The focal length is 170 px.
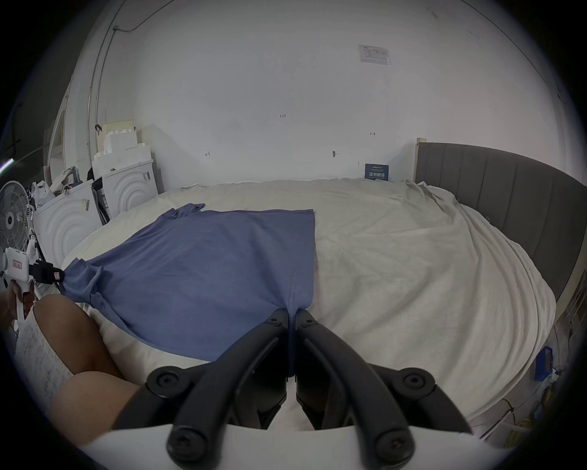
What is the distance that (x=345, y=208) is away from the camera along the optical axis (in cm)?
55.6

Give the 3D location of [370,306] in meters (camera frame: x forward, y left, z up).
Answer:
(0.229, -0.115, -0.107)

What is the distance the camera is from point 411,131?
2.920 feet

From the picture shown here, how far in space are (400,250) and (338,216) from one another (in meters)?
0.220

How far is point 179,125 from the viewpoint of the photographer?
3.542 feet

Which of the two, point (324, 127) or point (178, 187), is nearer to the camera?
point (324, 127)

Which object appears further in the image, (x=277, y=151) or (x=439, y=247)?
(x=277, y=151)

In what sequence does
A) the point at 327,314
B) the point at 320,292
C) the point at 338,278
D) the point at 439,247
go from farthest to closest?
1. the point at 439,247
2. the point at 338,278
3. the point at 320,292
4. the point at 327,314

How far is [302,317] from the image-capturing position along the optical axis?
0.095 meters

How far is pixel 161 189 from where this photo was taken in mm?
1373

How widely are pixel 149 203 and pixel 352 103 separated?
1.522 metres

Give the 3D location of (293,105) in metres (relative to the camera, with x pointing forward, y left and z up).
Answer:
(0.952, 0.002, 0.869)

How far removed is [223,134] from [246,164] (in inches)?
12.04

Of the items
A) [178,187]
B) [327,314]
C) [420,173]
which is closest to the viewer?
[327,314]

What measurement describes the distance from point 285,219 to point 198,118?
1.293 metres

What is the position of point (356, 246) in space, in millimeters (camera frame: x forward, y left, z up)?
(369, -141, -24)

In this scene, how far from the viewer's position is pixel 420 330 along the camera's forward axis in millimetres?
175

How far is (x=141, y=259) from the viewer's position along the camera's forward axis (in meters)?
0.321

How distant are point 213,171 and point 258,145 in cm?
43.6

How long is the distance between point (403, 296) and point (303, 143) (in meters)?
1.111

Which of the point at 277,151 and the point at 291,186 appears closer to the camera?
the point at 291,186

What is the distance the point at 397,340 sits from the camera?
0.565 feet

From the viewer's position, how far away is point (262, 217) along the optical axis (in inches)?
18.01
